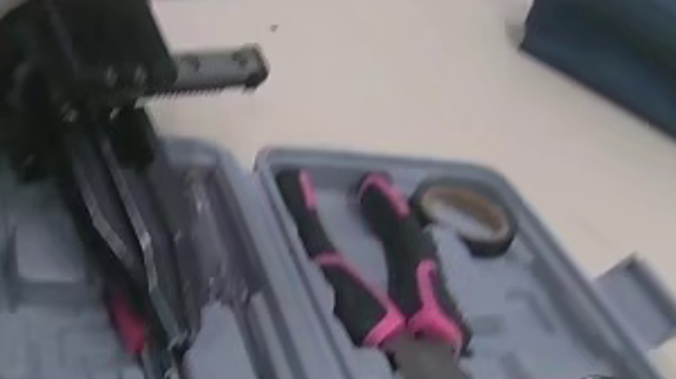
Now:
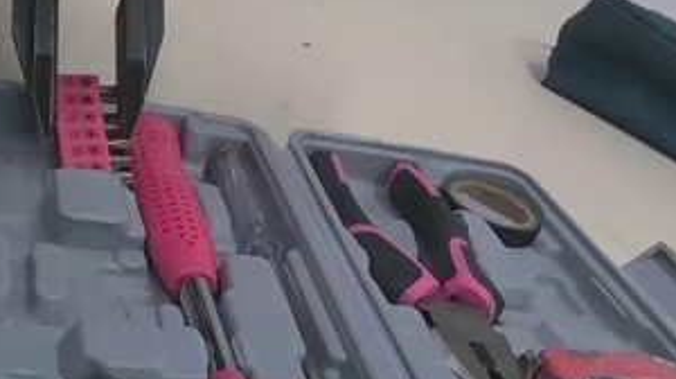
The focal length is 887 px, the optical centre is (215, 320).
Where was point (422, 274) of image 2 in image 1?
[387, 311]
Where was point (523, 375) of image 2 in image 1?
out of view
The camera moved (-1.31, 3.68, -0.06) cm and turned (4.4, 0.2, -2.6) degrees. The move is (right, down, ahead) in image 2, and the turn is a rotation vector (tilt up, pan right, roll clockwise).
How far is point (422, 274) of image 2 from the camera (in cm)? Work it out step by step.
In image 1: (387, 311)
Lens distortion: small
With the camera's turn undone = (387, 311) rotated by (-4.4, -0.2, 2.6) degrees = (383, 387)
Shift in y = 387 - 274 = 113 px
Pixels from centre = 387 - 320 = 67 px
Depth = (focal length * move down - pixels from centre * move ahead) / shift = (887 * 3.68 - 67 * (-0.06)) / 113 = (3264.16 - (-4.02)) / 113 = 3268.18 / 113 = 28.9 cm
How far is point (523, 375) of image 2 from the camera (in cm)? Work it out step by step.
In image 1: out of view, so can't triangulate
Estimated depth ~ 26.7 cm
